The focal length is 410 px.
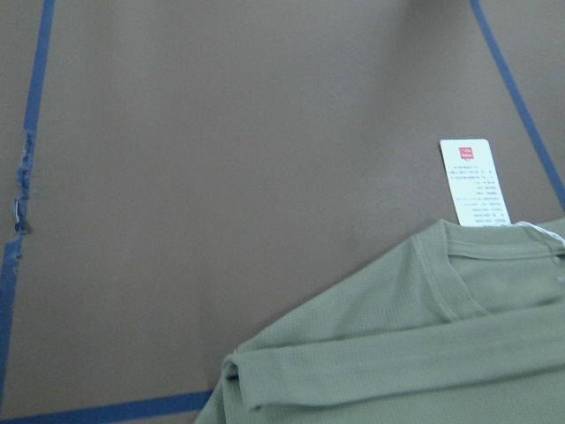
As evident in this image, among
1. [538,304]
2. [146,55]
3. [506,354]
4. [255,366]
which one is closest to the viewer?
[255,366]

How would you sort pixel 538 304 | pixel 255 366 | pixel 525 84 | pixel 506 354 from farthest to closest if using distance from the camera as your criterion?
pixel 525 84
pixel 538 304
pixel 506 354
pixel 255 366

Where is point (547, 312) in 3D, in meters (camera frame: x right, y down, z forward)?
(0.188, 0.069, 0.290)

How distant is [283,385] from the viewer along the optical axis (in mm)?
247

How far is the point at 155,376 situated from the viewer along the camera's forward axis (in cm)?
24.8

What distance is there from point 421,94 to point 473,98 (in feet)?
0.160

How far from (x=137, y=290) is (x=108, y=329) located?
0.029 m

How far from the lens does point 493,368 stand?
26.7 cm

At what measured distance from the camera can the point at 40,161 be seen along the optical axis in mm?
297

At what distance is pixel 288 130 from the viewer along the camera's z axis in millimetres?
330

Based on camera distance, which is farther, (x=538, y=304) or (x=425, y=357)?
(x=538, y=304)

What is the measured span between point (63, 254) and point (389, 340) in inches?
8.74

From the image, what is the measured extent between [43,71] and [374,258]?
299mm

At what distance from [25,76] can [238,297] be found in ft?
0.812

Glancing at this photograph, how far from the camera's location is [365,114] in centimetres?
34.5

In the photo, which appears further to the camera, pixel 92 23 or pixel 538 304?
pixel 92 23

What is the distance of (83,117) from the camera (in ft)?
1.037

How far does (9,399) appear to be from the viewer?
23.4cm

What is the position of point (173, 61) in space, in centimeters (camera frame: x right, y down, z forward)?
(-9.3, -13.0, 34.8)

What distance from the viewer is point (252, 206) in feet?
0.984

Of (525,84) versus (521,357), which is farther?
(525,84)

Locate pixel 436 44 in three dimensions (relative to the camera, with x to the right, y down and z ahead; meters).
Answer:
(0.146, -0.161, 0.389)

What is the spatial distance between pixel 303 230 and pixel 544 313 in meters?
0.180
